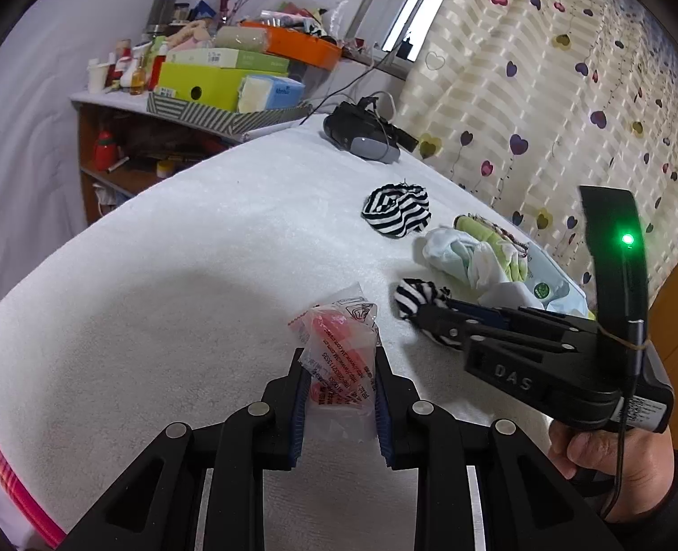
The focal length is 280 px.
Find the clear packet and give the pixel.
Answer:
(338, 361)

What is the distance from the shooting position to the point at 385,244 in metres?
0.26

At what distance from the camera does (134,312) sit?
118mm

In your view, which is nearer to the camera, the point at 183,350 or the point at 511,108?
the point at 183,350

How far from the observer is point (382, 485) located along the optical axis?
4.14 inches

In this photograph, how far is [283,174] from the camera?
0.949 ft

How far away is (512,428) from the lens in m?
0.06

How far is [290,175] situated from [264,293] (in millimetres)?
180

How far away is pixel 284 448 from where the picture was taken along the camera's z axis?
64mm

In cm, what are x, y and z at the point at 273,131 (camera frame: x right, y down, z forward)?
(-12.1, -26.9, 45.4)

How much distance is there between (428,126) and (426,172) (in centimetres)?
20.2

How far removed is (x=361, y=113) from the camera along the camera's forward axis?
404mm

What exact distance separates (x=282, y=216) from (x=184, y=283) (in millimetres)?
109

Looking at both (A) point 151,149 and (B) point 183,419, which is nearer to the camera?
(B) point 183,419

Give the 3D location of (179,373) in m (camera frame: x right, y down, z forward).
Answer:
(-0.076, 0.046, 0.109)

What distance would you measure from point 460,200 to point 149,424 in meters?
0.58

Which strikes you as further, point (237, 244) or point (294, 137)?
point (294, 137)

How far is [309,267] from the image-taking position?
19.7 cm
